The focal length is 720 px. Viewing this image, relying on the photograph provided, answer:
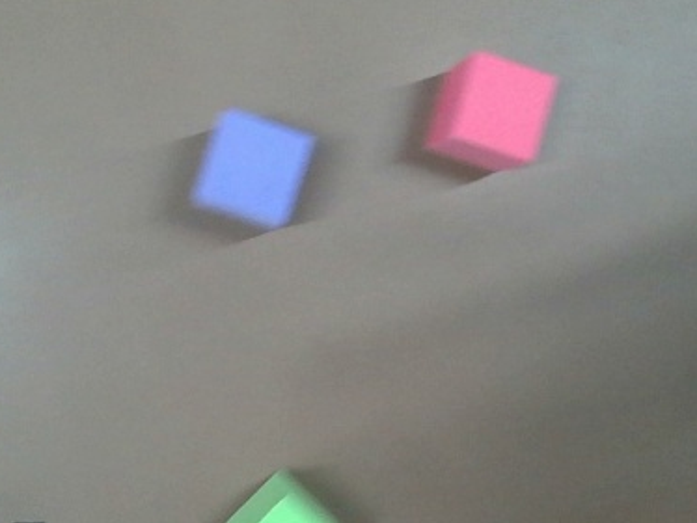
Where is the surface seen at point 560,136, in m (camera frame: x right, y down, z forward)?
(0.162, -0.095, 0.568)

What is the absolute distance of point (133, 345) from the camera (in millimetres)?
512

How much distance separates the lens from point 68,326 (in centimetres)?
50.3

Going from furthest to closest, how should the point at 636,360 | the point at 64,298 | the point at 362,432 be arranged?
the point at 636,360
the point at 362,432
the point at 64,298

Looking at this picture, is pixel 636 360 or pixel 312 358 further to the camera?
pixel 636 360

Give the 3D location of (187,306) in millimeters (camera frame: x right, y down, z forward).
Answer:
(-117, 33, 518)

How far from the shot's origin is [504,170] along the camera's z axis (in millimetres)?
559

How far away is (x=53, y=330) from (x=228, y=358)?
0.414ft

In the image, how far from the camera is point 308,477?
536 mm

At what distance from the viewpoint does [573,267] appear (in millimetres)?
571

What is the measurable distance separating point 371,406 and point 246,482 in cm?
10.9

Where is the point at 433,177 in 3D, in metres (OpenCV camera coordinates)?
(0.063, -0.062, 0.550)

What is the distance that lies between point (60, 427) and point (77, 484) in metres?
0.044

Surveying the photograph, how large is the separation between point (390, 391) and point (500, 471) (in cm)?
11.0

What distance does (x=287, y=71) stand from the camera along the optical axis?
528mm

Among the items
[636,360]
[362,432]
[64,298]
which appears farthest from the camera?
[636,360]

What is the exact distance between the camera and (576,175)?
571mm

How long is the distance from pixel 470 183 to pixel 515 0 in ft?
0.465

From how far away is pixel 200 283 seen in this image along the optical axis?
20.46 inches

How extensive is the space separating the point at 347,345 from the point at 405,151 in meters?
0.151

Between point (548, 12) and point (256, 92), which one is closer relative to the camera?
point (256, 92)

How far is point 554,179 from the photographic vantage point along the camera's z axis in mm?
567
